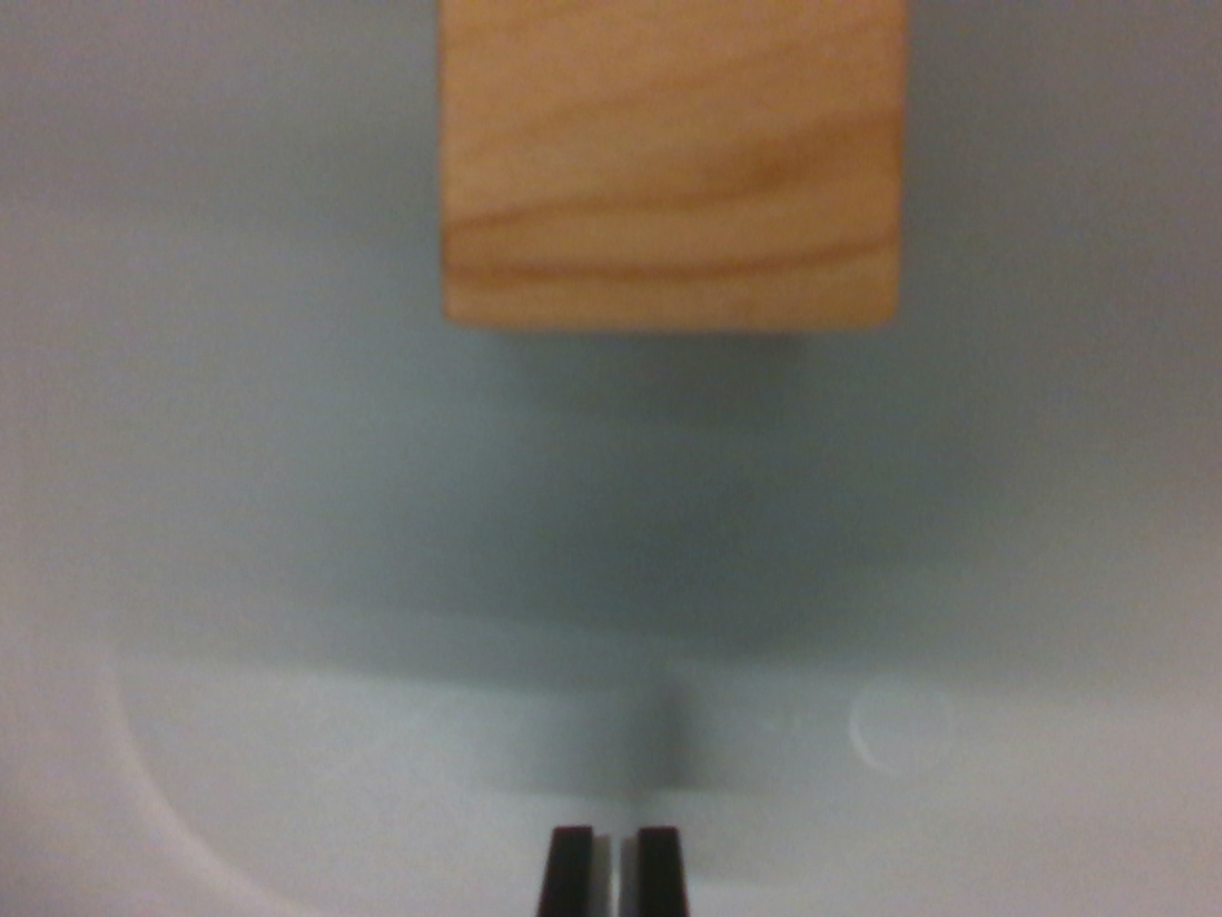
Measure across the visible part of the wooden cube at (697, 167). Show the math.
Actual span ≈ 4.3 cm
Opposite edges: (440, 167), (902, 167)
Span in the image = 902 - 440 = 462 px
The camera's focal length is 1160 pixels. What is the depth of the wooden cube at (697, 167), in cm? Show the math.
Distance = focal length × actual span / span in the image = 1160 × 4.3 / 462 = 10.8 cm
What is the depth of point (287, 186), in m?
0.147
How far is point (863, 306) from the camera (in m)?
0.111
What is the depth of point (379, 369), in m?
0.150
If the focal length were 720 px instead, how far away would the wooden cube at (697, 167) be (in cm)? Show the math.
Distance = focal length × actual span / span in the image = 720 × 4.3 / 462 = 6.7 cm
